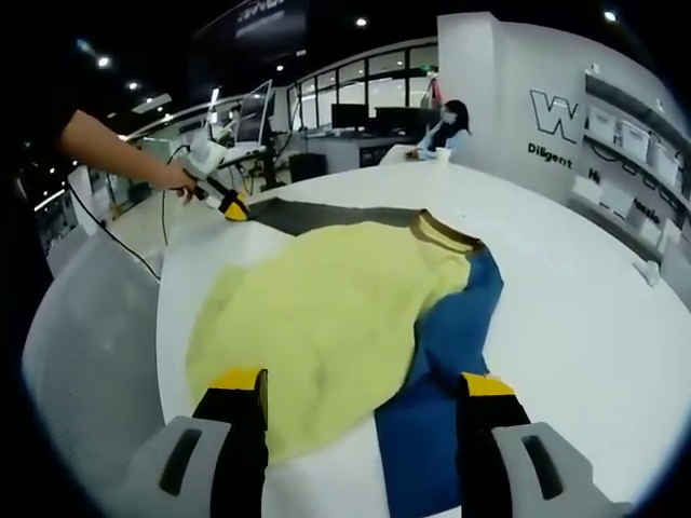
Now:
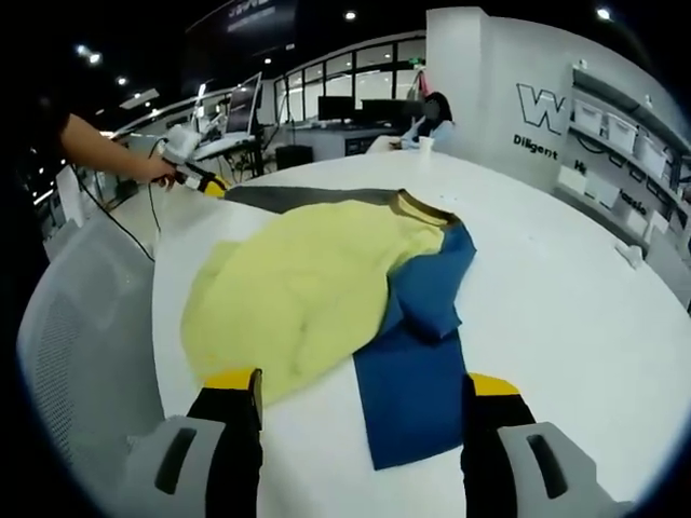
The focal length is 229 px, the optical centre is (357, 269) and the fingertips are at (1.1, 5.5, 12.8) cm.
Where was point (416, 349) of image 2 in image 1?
[442, 403]
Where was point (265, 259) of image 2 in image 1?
[278, 291]
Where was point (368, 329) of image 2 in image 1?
[391, 382]
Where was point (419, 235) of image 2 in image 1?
[444, 266]
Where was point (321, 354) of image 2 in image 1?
[339, 410]
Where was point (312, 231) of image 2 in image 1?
[329, 258]
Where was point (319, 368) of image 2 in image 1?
[337, 429]
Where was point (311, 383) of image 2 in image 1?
[328, 444]
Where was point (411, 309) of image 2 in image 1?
[438, 360]
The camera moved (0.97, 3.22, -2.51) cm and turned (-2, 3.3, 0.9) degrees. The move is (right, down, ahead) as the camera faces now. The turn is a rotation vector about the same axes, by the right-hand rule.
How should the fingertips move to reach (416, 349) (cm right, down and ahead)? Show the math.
In image 1: (442, 403)
Lens distortion: too large to triangulate
Depth ≈ 19.0 cm
Right of the camera ≈ 5.2 cm
Down from the camera ≈ 7.0 cm
Offset = (right, down, depth) - fingertips = (5.2, 7.0, 19.0) - (1.1, 5.5, 12.8) = (4.1, 1.5, 6.2) cm
Would closing now pinch that exact spot? no
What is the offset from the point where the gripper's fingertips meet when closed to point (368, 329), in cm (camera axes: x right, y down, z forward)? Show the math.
In image 1: (391, 382)
Lens distortion: too large to triangulate
Depth ≈ 19.2 cm
Right of the camera ≈ 0.9 cm
Down from the camera ≈ 5.2 cm
Offset = (right, down, depth) - fingertips = (0.9, 5.2, 19.2) - (1.1, 5.5, 12.8) = (-0.2, -0.3, 6.4) cm
Would closing now pinch that exact spot? no
